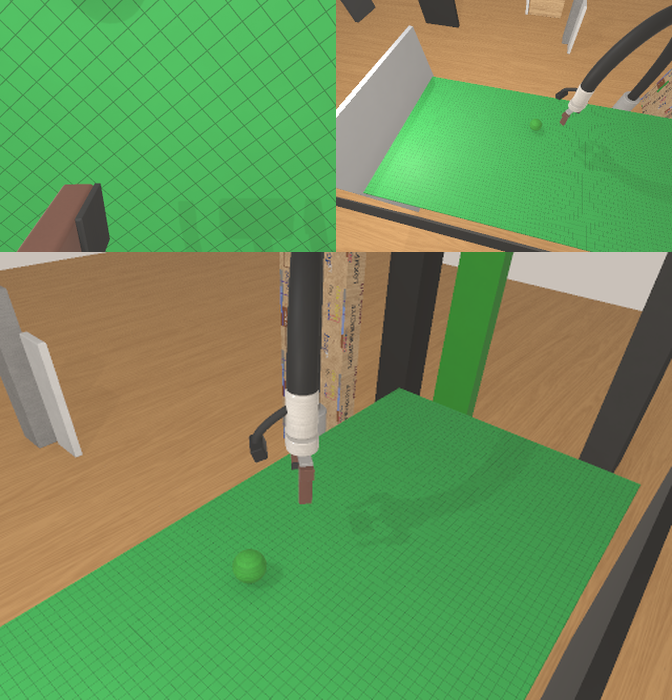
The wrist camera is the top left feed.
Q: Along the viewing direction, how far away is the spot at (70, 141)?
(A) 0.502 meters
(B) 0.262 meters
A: (B)
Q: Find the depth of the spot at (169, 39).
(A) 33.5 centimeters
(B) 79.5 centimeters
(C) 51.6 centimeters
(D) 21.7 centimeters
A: (D)
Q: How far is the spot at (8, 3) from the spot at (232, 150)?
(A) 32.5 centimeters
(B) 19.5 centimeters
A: (B)
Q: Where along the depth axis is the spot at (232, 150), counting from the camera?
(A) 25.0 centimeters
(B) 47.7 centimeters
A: (A)
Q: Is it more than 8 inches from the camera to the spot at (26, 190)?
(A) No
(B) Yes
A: (B)
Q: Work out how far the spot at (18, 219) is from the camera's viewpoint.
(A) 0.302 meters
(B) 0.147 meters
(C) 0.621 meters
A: (A)
